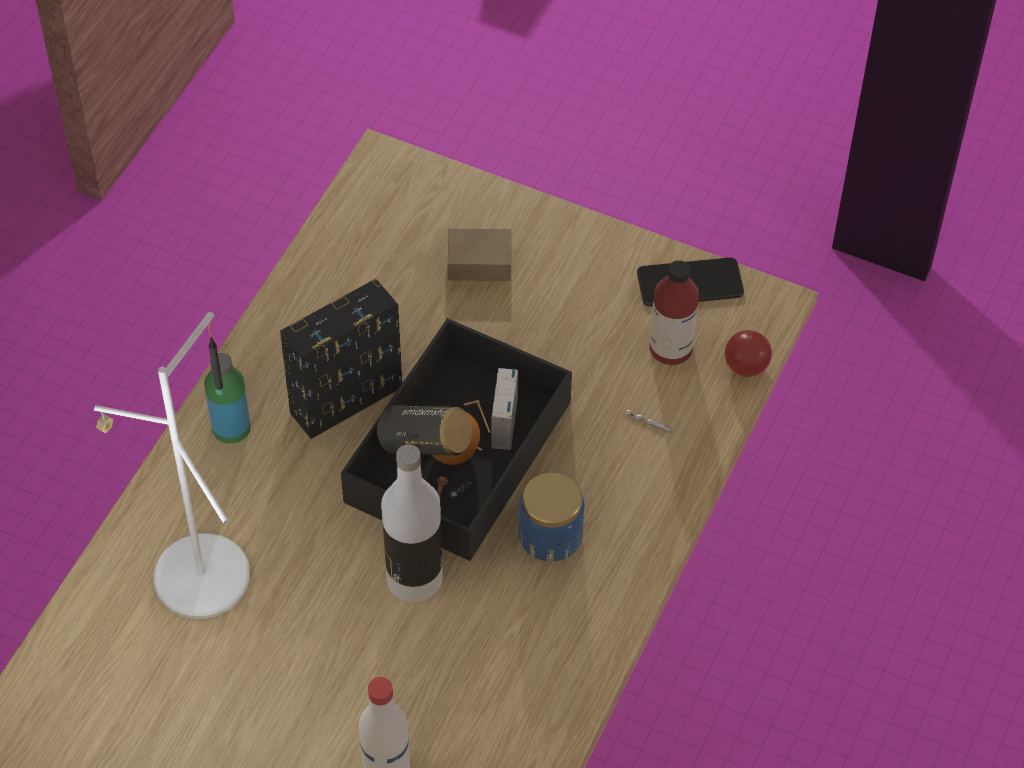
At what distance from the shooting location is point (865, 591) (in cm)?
418.9

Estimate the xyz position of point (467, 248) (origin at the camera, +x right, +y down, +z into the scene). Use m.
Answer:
(-0.066, -0.200, 3.503)

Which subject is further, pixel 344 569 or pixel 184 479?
pixel 344 569

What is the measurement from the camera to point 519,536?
324.1 cm

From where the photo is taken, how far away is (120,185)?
471.9cm

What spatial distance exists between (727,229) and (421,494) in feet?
5.838

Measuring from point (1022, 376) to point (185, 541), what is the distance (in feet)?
6.166

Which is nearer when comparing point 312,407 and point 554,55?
point 312,407

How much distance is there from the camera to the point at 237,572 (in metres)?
3.207

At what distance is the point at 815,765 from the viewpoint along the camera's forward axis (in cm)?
399.2

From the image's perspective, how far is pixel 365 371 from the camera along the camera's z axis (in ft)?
10.868

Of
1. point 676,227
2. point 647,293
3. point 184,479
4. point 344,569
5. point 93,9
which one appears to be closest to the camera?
point 184,479

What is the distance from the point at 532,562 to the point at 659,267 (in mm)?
541

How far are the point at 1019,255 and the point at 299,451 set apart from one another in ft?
6.095

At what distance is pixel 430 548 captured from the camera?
10.184 ft

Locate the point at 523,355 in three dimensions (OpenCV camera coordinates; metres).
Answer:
(0.016, -0.040, 3.350)

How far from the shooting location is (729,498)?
4300 millimetres
